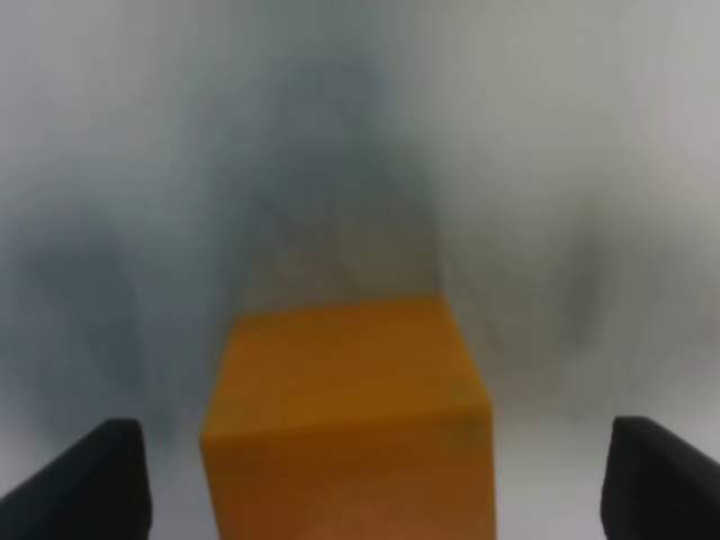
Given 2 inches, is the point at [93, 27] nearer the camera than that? no
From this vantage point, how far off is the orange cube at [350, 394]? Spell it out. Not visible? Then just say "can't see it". four inches
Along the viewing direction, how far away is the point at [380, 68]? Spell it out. five inches
